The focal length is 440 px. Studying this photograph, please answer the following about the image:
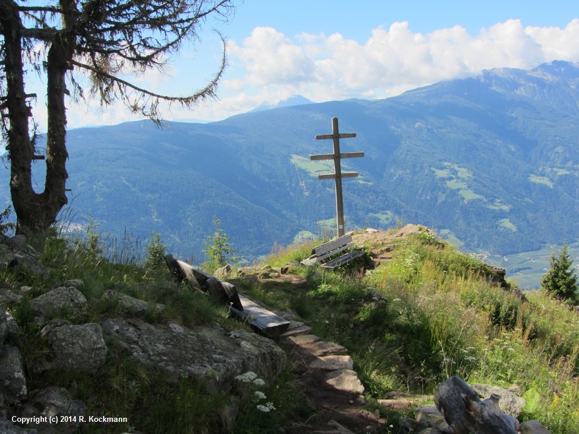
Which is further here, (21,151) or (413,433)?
(21,151)

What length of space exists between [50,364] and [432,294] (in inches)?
265

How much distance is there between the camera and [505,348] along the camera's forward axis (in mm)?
6652

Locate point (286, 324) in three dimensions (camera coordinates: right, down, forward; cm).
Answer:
(-3, 140, 574)

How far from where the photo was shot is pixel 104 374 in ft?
10.8

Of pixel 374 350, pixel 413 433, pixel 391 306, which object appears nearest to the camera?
pixel 413 433

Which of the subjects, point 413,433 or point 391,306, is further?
point 391,306

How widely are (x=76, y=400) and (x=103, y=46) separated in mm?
6803

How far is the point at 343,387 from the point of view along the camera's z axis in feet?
16.1

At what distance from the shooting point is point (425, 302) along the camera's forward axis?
746cm

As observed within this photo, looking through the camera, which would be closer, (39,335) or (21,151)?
(39,335)

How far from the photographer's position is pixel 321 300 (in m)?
8.41

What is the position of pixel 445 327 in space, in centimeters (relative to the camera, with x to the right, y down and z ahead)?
(235, 166, 665)

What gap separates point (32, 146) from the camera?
25.1ft

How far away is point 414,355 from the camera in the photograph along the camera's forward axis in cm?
645

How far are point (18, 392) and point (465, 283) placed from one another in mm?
9353

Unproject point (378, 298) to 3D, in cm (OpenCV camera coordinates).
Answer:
(162, 148, 801)

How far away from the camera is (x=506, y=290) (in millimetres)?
11492

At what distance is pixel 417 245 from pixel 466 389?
9116 millimetres

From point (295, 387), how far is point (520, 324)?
18.6 feet

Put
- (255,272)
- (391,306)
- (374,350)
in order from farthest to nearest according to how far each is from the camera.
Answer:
1. (255,272)
2. (391,306)
3. (374,350)

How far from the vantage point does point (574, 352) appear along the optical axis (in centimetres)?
718

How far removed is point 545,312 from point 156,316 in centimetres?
955
